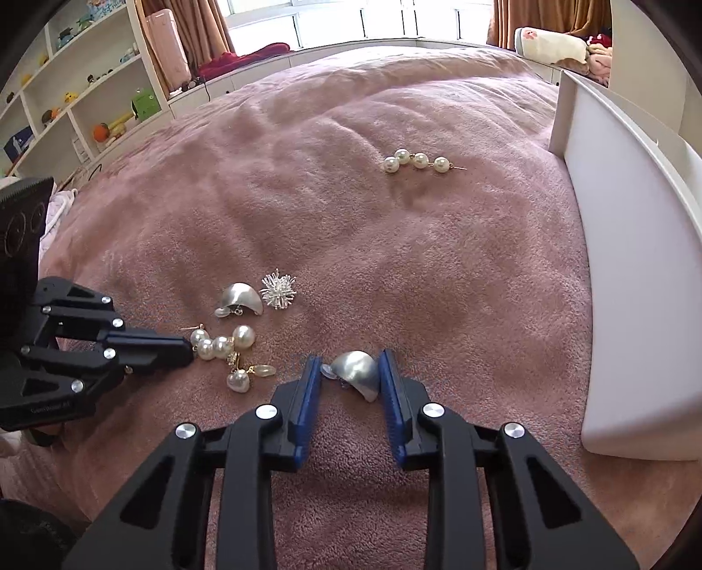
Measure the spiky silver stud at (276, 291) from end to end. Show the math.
Real size: about 2.0 cm
Edges: (270, 307), (283, 274)
Apparent size = sqrt((283 - 270)^2 + (307 - 274)^2) = 35 px
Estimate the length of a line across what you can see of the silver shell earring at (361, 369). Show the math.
Real size: about 1.5 cm
Edges: (350, 385), (371, 357)
Apparent size = sqrt((371 - 350)^2 + (385 - 357)^2) = 35 px
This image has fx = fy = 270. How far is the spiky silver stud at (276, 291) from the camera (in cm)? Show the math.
Distance = focal length * real size / apparent size = 270 * 2.0 / 35 = 15.4 cm
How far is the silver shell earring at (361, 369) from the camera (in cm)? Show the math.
Distance = focal length * real size / apparent size = 270 * 1.5 / 35 = 11.6 cm
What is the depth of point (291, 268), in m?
0.15
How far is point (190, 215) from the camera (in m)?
0.17
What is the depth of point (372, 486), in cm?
8.8
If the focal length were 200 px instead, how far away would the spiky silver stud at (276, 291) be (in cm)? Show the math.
Distance = focal length * real size / apparent size = 200 * 2.0 / 35 = 11.4 cm
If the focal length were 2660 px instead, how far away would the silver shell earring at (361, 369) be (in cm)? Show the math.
Distance = focal length * real size / apparent size = 2660 * 1.5 / 35 = 114.0 cm
